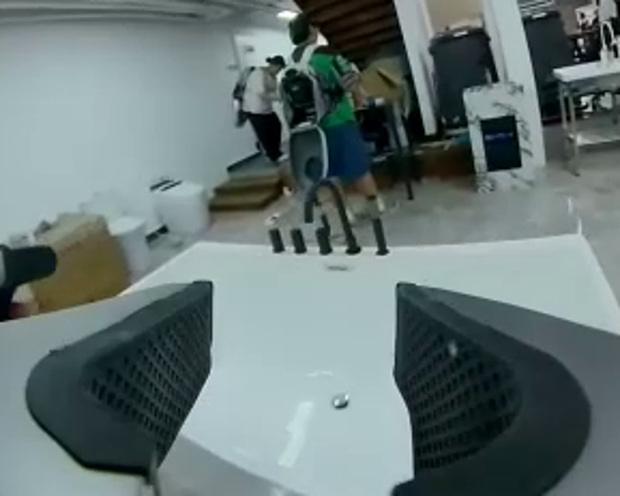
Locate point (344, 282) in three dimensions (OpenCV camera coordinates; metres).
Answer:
(0.108, 0.110, 1.070)

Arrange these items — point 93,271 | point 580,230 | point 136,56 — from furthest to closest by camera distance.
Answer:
point 136,56
point 93,271
point 580,230

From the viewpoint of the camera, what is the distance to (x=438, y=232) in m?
2.21

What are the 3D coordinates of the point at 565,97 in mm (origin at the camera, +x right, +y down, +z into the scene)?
(2320, -1142, 2265)

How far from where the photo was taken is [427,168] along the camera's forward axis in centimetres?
300.6

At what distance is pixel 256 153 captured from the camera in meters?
4.88

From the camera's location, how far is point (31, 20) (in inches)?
72.69

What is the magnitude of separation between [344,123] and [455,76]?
4.889ft

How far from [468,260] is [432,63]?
2946 millimetres

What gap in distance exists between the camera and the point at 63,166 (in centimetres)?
254.9

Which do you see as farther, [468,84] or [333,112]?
[468,84]

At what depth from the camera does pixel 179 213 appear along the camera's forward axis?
10.642 feet

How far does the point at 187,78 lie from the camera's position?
3.61 m

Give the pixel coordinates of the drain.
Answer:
[340,402]

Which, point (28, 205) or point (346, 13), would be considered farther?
point (346, 13)

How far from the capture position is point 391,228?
96.38 inches

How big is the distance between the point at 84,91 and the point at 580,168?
463.7cm

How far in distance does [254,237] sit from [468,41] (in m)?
2.70
